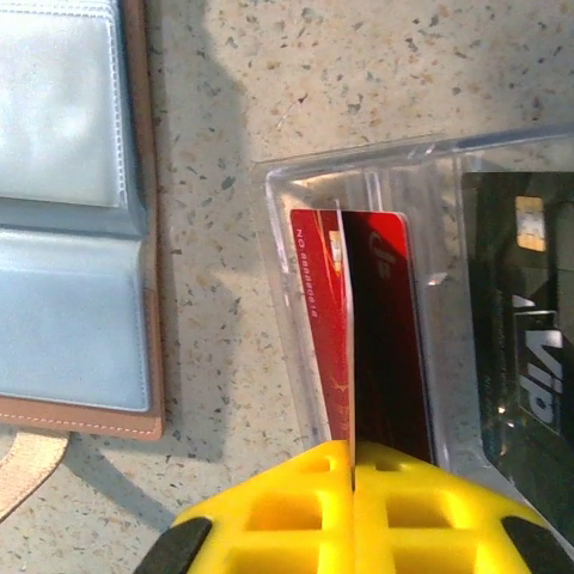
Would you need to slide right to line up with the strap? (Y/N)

N

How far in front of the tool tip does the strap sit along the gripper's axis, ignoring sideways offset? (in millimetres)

48

